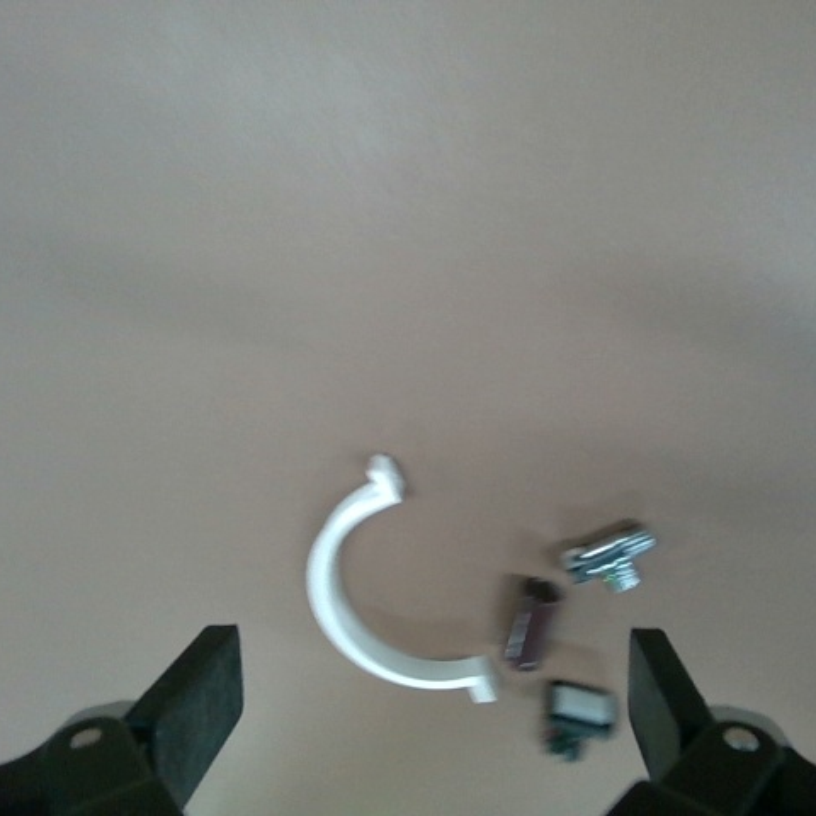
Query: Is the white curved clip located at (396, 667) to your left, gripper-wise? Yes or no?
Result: Yes.
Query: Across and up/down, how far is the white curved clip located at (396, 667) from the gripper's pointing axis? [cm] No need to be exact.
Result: left 5, down 15
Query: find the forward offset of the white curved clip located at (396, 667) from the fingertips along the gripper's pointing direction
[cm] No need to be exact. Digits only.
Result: 31
